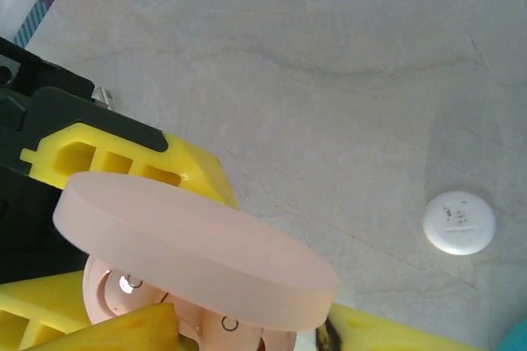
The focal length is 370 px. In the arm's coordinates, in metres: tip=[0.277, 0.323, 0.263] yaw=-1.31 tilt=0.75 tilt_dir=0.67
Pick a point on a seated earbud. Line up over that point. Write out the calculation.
Seated earbud: pixel (230, 341)
Where the gripper would land: (245, 322)
Offset right in the picture ≈ -0.002 m
Offset up in the picture ≈ -0.004 m
Picture right, in the arm's axes = (cos(yaw), sin(yaw)) = (cos(-1.31), sin(-1.31)) = (0.258, -0.966)
Picture up, in the arm's axes = (-sin(yaw), cos(yaw)) = (0.966, 0.258)
Move = offset right · picture right + offset up · picture up = -0.002 · (0.258, -0.966) + (-0.004) · (0.966, 0.258) = (-0.004, 0.001) m
Goal = tip + move = (0.277, 0.323) + (-0.004, 0.001) = (0.273, 0.324) m
Distance to move = √((-0.004)² + 0.001²) = 0.004 m
Lined up before the move (within 0.02 m)? 0.004 < 0.02, so yes
